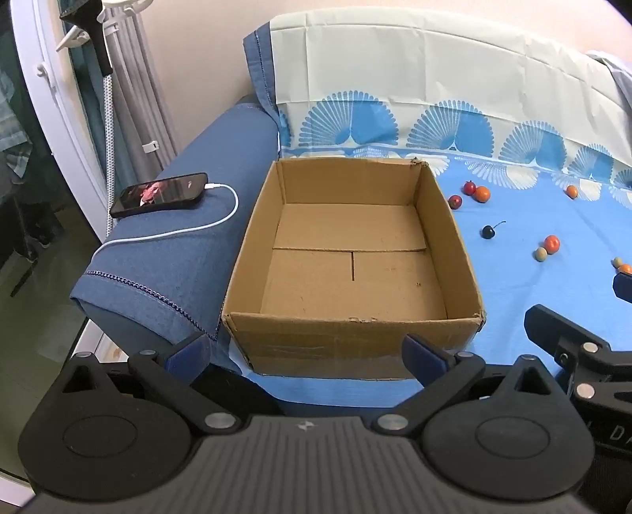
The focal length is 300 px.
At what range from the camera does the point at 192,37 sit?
72.3cm

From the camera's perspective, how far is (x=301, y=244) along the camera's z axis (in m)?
0.51

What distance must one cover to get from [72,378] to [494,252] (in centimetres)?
61.2

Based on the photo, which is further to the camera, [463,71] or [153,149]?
[153,149]

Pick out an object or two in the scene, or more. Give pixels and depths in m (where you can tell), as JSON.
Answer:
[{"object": "white charging cable", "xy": [221, 221]}, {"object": "phone", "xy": [160, 194], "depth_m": 0.400}, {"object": "dark cherry", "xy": [488, 232], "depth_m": 0.510}, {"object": "blue sofa armrest", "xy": [178, 269], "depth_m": 0.338}]

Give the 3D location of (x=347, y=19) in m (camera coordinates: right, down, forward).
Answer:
(0.102, -0.638, 0.559)

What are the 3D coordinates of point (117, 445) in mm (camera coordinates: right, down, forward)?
(-40, 38, 43)

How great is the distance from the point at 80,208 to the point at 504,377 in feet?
4.06

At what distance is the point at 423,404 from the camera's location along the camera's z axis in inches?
2.57

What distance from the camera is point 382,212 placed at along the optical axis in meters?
0.55

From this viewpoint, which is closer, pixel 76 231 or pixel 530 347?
pixel 530 347

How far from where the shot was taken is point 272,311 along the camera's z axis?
419mm

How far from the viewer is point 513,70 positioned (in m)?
0.54

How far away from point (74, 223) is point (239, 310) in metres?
1.23

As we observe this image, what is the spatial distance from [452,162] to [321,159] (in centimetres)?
42.6

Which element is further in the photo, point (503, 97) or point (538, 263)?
point (503, 97)

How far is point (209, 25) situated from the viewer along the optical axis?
69.1cm

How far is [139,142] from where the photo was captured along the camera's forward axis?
2.448ft
